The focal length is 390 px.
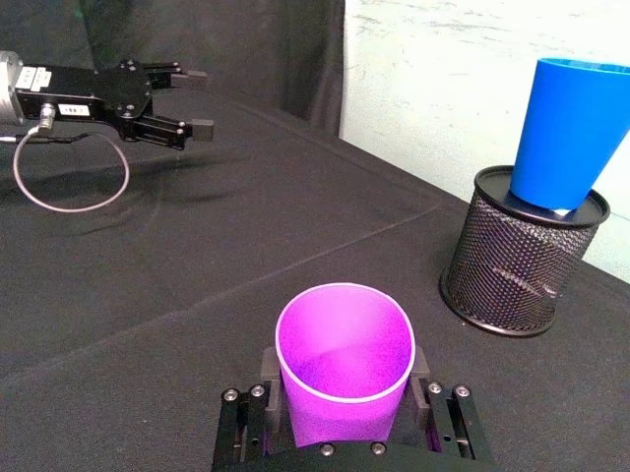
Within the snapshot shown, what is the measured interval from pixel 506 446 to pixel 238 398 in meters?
0.161

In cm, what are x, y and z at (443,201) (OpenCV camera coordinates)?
(15.1, -4.2, 45.3)

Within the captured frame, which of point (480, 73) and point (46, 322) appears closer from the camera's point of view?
point (46, 322)

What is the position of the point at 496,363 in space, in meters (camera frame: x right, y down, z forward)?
(0.123, 0.086, 0.259)

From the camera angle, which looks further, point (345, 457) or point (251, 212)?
point (251, 212)

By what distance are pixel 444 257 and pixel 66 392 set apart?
30.5 cm

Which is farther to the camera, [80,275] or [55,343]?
[80,275]

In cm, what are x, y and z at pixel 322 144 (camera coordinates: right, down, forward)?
(1.2, -14.1, 58.8)

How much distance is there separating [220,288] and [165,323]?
0.050 meters

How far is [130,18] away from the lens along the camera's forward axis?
0.685 metres

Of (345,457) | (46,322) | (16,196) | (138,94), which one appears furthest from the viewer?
(16,196)

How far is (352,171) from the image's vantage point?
0.508 metres

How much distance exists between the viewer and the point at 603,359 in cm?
26.7

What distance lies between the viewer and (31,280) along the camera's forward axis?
0.294 metres

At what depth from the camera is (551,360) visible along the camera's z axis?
0.866ft

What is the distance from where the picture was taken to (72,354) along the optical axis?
0.795 feet

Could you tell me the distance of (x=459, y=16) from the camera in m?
0.677

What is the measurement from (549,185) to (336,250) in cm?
18.1

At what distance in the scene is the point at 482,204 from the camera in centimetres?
25.6

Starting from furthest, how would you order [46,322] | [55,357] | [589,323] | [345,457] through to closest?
[589,323]
[46,322]
[55,357]
[345,457]

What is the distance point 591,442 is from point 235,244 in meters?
0.288

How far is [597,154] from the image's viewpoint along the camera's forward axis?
0.218m

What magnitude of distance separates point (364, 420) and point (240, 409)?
45 mm
